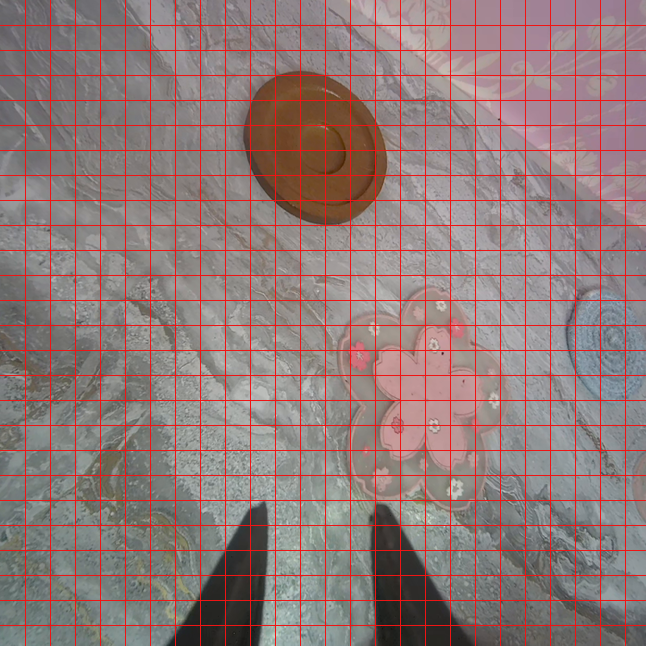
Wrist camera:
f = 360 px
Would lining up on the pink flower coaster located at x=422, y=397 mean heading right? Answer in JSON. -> {"value": true}
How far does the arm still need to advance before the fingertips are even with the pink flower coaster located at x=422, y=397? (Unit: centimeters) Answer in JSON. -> {"value_cm": 15.7}
